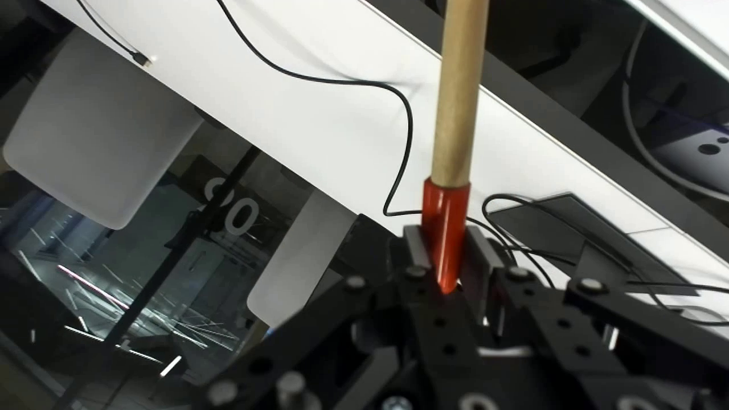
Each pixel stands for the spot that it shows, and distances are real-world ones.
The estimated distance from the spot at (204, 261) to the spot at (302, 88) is 464.2 cm.
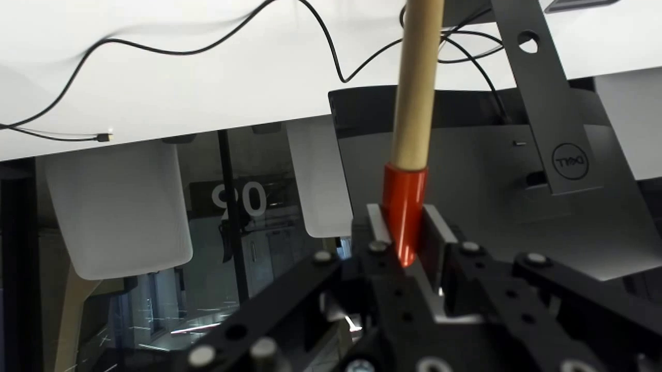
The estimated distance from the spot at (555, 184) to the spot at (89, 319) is 533.8 cm.
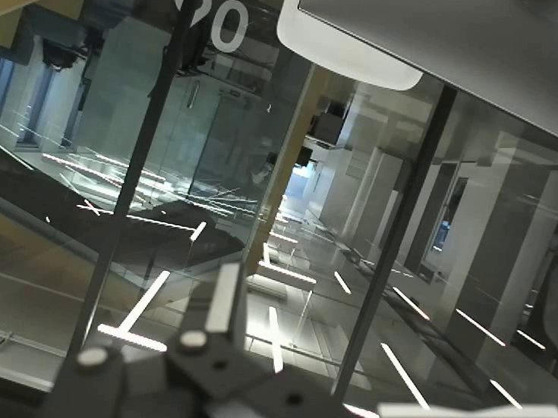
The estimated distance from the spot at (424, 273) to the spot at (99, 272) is 407.9 cm.
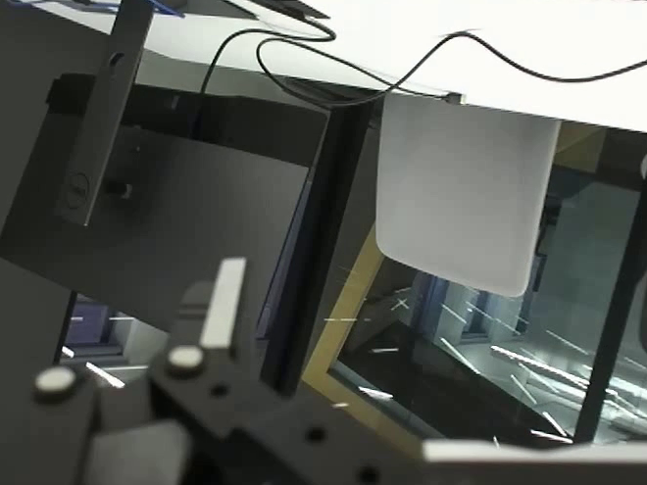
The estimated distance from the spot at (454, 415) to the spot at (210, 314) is 561.6 cm.
